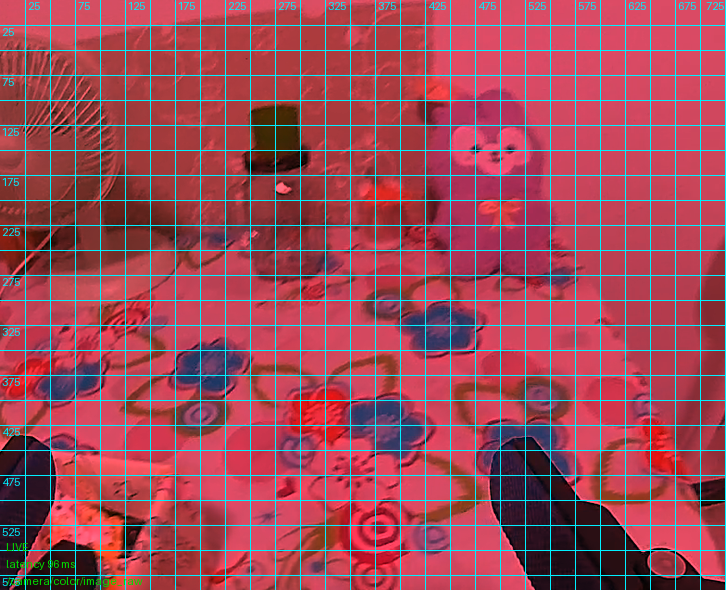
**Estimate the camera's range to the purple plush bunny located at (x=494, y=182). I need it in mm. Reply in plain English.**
It's 598 mm away.

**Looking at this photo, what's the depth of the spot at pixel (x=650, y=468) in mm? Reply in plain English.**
Close to 381 mm.

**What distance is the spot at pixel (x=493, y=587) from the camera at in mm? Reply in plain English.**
Maybe 313 mm.

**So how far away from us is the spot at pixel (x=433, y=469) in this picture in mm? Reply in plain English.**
Around 399 mm.

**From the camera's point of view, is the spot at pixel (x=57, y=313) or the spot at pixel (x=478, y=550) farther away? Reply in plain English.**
The spot at pixel (x=57, y=313), by depth.

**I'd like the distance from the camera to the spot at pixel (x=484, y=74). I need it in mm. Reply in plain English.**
Maybe 653 mm.

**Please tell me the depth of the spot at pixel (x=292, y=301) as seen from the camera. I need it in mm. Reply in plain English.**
599 mm, roughly.

